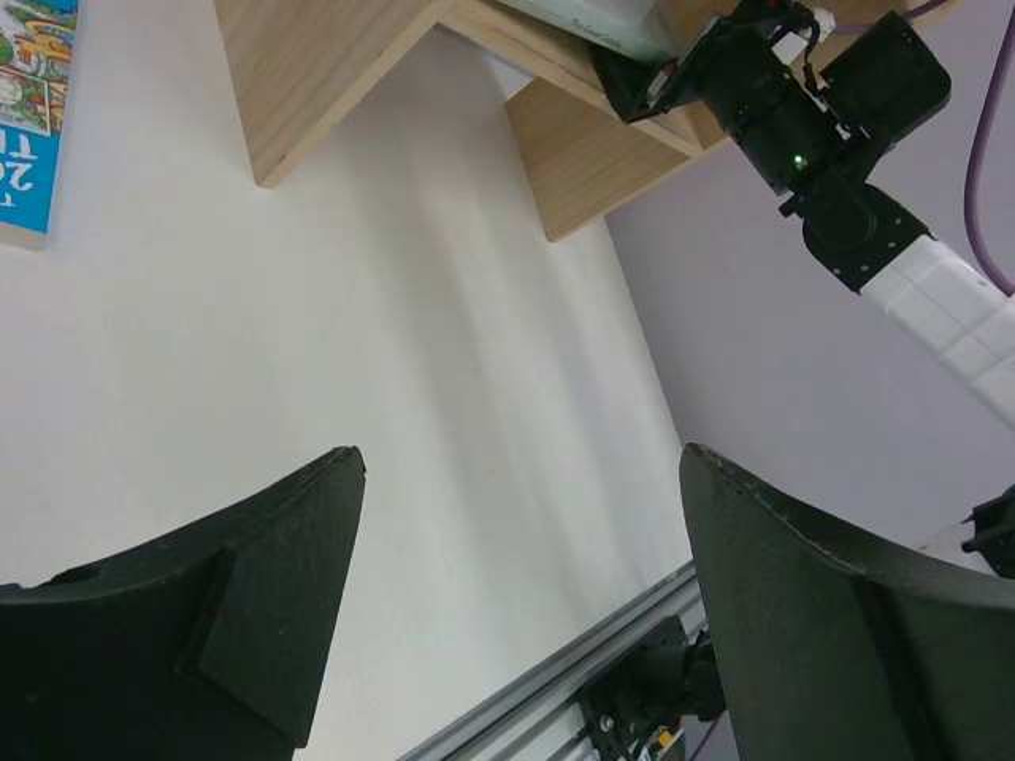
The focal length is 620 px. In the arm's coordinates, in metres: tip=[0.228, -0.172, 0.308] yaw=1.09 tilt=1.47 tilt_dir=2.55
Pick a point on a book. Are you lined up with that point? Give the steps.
Book: at (37, 27)
Where the gripper would land if lowered straight down: (120, 617)
Offset right in the image ≈ -0.155 m
Offset up in the image ≈ 0.313 m
Image right, in the arm's axes = (cos(yaw), sin(yaw)) = (cos(1.09), sin(1.09)) = (0.462, 0.887)
Image up, in the arm's axes = (-sin(yaw), cos(yaw)) = (-0.887, 0.462)
Move = offset right × image right + offset up × image up = -0.155 × (0.462, 0.887) + 0.313 × (-0.887, 0.462) = (-0.349, 0.007) m
New position = tip + move = (0.228, -0.172) + (-0.349, 0.007) = (-0.121, -0.165) m
Distance to move = √((-0.349)² + 0.007²) = 0.349 m
Lined up (within 0.02 m)? 0.349 ≥ 0.02, so no
